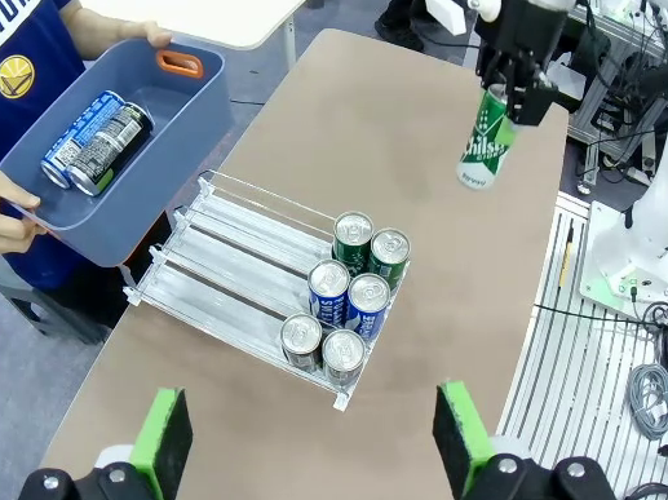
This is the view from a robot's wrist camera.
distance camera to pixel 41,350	1.5 m
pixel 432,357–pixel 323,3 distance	2.5 m
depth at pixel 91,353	1.5 m
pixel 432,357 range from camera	0.7 m
